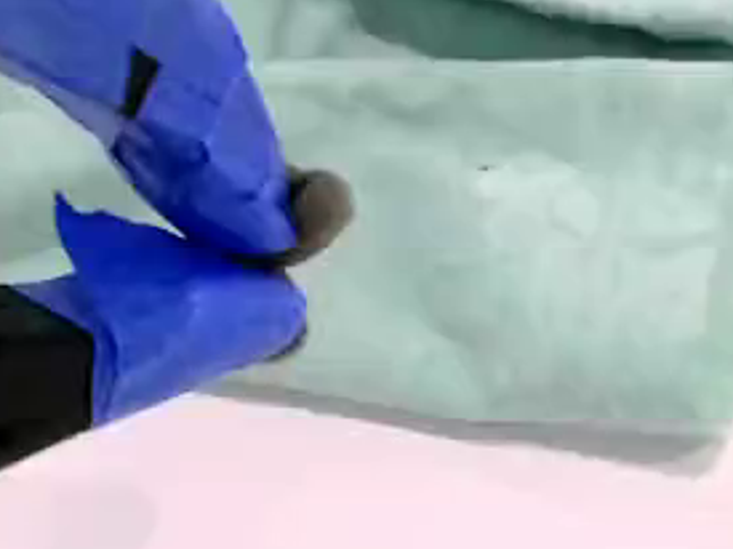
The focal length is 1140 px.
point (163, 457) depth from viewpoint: 20.6cm
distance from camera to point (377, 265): 18.9cm
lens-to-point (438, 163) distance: 18.7cm
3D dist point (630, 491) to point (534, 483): 1.5cm
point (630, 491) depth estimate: 18.1cm
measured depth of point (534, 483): 18.5cm
